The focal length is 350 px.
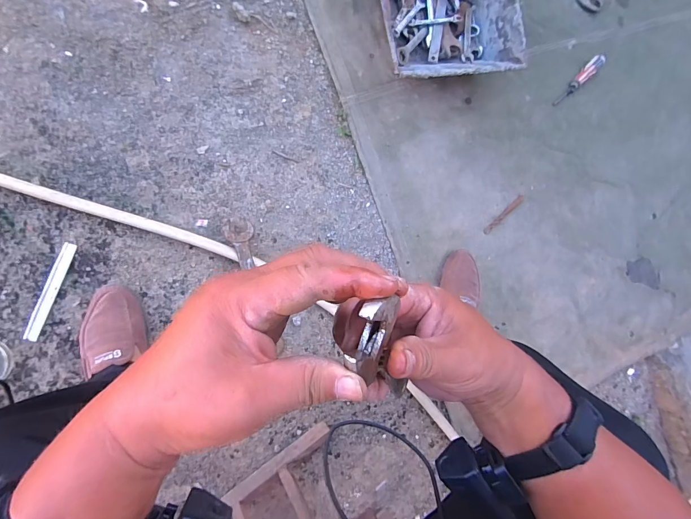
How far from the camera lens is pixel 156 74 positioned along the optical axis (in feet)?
2.17

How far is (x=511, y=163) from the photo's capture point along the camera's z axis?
811 mm

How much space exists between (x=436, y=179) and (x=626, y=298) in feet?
1.96

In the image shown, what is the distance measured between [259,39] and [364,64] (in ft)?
0.72

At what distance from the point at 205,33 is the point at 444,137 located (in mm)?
530

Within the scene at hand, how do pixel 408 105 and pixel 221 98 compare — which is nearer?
pixel 221 98

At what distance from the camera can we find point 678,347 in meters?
0.91

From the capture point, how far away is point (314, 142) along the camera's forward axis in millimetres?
740

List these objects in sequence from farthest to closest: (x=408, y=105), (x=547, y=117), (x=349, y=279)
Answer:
(x=547, y=117) > (x=408, y=105) > (x=349, y=279)

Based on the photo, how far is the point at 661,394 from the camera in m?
0.91

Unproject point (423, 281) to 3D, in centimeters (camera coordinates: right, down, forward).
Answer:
(16.8, 4.7, 75.8)

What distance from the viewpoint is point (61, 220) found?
62.7 cm

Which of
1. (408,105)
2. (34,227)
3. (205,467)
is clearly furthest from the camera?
(408,105)

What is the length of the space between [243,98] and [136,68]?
193 mm

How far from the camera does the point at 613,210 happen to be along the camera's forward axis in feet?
2.97

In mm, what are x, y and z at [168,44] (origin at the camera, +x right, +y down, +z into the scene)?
(-336, -406, 665)

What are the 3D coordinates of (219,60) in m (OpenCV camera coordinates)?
(-0.247, -0.392, 0.691)

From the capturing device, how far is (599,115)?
0.90 metres

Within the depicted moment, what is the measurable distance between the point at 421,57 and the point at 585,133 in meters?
0.46

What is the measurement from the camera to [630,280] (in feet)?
2.97

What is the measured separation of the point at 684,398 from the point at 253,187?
117.2 centimetres

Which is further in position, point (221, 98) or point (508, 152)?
point (508, 152)

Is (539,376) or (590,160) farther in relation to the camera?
(590,160)
